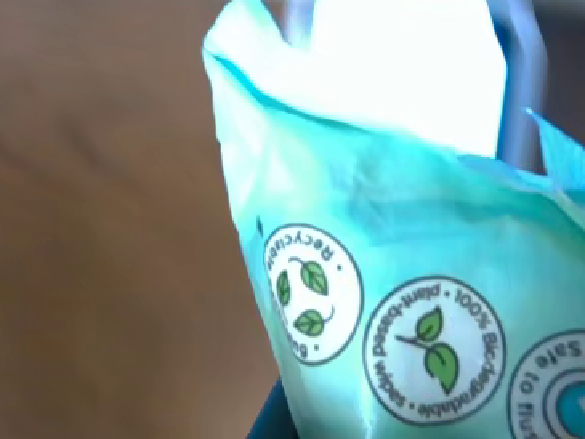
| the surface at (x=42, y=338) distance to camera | 0.299 metres |
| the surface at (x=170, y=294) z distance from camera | 0.279 metres |
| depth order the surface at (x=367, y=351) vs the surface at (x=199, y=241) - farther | the surface at (x=199, y=241) |
